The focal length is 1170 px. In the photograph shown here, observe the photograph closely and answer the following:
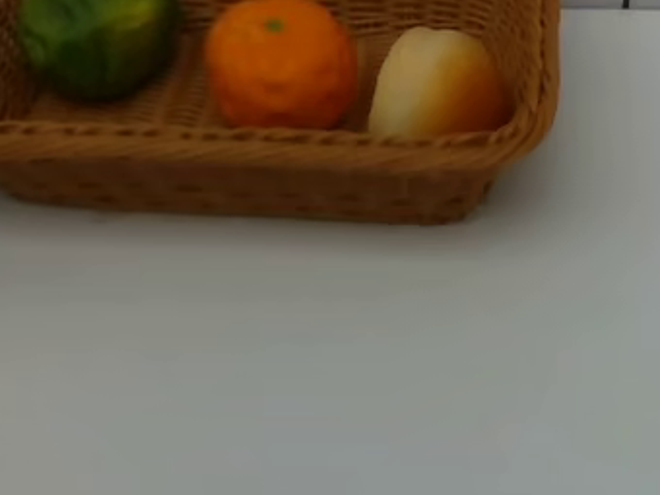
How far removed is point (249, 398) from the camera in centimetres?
48.4

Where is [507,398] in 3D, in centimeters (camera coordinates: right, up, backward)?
(7.3, -6.2, -47.2)

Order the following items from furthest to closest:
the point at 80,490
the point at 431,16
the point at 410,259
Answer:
the point at 431,16 → the point at 410,259 → the point at 80,490

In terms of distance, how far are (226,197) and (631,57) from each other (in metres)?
0.245

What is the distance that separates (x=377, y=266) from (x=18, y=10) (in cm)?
21.9

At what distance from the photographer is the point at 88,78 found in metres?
0.589

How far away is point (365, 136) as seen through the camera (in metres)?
0.495

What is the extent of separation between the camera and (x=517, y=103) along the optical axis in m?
0.529

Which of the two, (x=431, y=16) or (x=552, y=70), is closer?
(x=552, y=70)

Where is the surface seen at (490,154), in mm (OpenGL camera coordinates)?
(66, 38, -482)

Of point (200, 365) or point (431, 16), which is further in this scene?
point (431, 16)

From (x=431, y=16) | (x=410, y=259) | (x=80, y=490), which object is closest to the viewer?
(x=80, y=490)

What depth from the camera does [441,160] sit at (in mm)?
483

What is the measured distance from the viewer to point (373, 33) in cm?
64.6

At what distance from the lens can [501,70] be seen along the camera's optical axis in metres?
0.585

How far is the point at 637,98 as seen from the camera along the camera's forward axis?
61.2 centimetres

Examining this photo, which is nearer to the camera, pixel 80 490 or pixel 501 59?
pixel 80 490

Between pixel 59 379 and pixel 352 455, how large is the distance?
0.133 m

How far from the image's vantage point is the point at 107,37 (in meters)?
0.581

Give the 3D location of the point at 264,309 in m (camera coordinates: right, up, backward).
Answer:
(-0.029, -0.028, -0.522)

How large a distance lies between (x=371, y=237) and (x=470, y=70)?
9.1cm

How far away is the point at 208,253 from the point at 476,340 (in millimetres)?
136
